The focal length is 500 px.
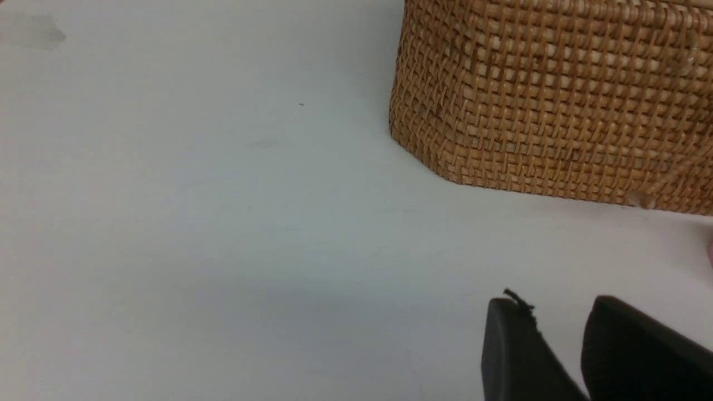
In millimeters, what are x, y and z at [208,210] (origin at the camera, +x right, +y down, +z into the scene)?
(-80, 2, 267)

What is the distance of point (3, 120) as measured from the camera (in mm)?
304

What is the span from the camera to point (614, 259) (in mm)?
268

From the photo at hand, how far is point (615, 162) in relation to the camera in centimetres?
27.7

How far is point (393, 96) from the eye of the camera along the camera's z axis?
319 mm

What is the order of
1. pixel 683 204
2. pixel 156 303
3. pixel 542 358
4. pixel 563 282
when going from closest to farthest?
1. pixel 542 358
2. pixel 156 303
3. pixel 563 282
4. pixel 683 204

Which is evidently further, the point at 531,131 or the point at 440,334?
the point at 531,131

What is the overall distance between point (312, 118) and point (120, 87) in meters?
0.131

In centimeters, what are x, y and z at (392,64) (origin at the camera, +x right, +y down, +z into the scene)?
(2.6, -11.1, 39.1)

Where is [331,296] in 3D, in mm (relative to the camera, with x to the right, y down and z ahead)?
(-13, 42, 236)

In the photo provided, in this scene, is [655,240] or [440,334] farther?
[655,240]

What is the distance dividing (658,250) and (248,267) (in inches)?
8.61

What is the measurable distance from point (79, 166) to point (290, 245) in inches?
5.16

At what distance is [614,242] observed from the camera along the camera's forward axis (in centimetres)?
27.6

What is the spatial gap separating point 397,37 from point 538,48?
0.660 ft

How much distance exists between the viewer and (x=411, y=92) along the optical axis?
295 millimetres

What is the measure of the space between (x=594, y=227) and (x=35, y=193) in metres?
0.303

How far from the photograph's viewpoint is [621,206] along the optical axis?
0.298m

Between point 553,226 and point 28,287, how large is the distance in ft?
0.865

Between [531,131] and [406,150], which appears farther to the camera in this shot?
[406,150]

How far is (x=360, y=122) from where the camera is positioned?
0.334 m

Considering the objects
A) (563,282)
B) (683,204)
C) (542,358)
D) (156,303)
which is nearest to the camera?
(542,358)

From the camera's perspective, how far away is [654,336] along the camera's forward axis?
0.308 ft
